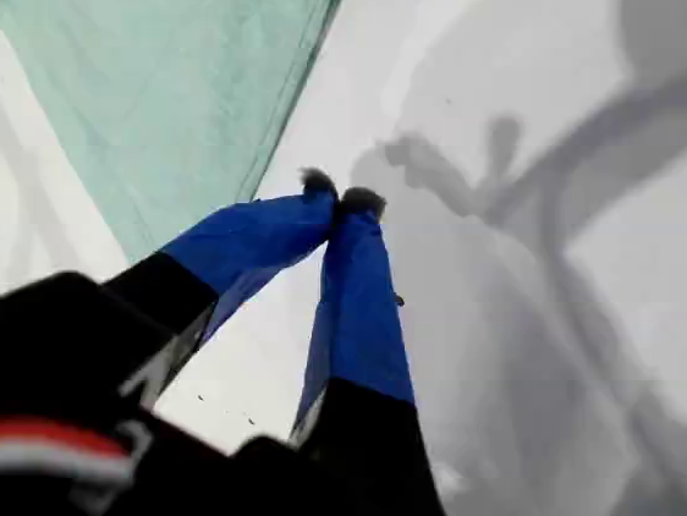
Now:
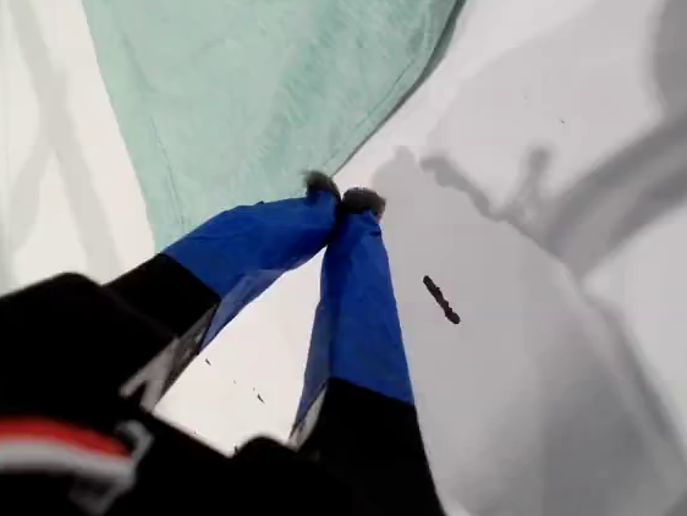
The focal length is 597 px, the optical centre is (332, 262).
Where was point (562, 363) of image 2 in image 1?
[497, 317]
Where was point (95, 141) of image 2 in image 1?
[69, 210]
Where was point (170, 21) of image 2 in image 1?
[113, 84]
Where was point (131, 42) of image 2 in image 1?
[84, 111]
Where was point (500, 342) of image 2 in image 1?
[441, 311]
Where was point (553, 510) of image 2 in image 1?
[518, 463]
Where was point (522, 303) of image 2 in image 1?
[452, 269]
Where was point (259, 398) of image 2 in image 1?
[246, 420]
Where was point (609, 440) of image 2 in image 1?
[551, 381]
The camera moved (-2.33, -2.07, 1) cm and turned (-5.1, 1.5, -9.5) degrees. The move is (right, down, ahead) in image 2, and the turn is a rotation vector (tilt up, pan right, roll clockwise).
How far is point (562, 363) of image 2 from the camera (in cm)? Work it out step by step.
In image 1: (497, 317)
Lens distortion: small
Without the rotation = (497, 317) rotated by (5.1, -1.5, 9.5) degrees = (473, 289)
Disparity in x = 473 - 562 = -89 px
Pixels from centre = 473 - 332 = 141 px
Depth = (focal length · move right - pixels from centre · move ahead) / disparity = (597 · (-2.33) - 141 · 1) / (-89) = (-1391.01 - 141) / (-89) = -1532.01 / (-89) = 17.2 cm
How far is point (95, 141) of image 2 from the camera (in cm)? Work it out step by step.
In image 1: (69, 210)
Lens distortion: small
Without the rotation = (69, 210) rotated by (5.1, -1.5, 9.5) degrees = (63, 110)
Disparity in x = 63 - 95 = -32 px
Pixels from centre = 63 - 332 = -269 px
Depth = (focal length · move right - pixels from centre · move ahead) / disparity = (597 · (-2.33) - (-269) · 1) / (-32) = (-1391.01 - (-269)) / (-32) = -1122.01 / (-32) = 35.1 cm
